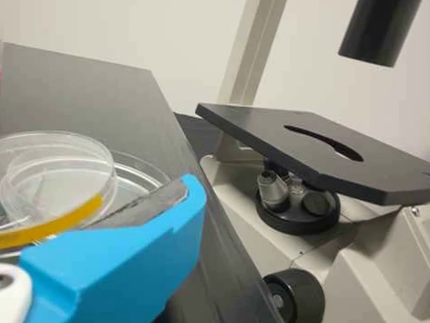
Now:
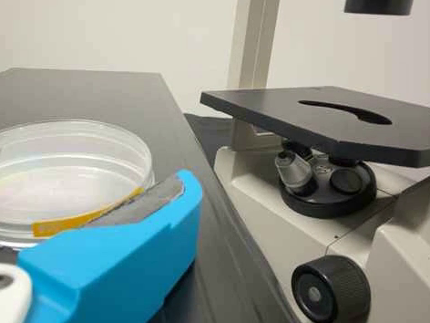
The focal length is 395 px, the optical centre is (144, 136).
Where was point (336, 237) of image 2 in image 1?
[301, 253]
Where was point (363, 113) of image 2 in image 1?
[339, 146]
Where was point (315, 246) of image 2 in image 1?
[282, 259]
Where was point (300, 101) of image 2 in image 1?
[285, 126]
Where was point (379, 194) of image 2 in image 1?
[341, 219]
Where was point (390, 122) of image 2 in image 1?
[361, 159]
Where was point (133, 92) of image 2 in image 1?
[128, 90]
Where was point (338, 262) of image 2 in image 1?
[301, 276]
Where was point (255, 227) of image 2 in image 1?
hidden
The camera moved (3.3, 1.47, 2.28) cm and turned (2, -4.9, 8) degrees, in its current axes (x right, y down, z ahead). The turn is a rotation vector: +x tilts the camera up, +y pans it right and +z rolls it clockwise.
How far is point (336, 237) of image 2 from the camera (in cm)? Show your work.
Match in image 1: (301, 253)
Lens distortion: small
Corrected for the turn = (301, 253) rotated by (-2, 4.9, -8) degrees = (360, 247)
Shift in x = 360 - 336 = 24 px
Pixels from centre = 360 - 144 = 216 px
Depth = (focal length * move right - pixels from centre * move ahead) / shift = (395 * 3.3 - 216 * 2.28) / 24 = (1303.5 - 492.48) / 24 = 811.02 / 24 = 33.8 cm
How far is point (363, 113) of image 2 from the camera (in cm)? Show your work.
Match in image 1: (339, 146)
Lens distortion: small
Corrected for the turn = (339, 146) rotated by (-2, 4.9, -8) degrees = (383, 130)
Shift in x = 383 - 363 = 20 px
Pixels from centre = 383 - 144 = 239 px
Depth = (focal length * move right - pixels from centre * move ahead) / shift = (395 * 3.3 - 239 * 2.28) / 20 = (1303.5 - 544.92) / 20 = 758.58 / 20 = 37.9 cm
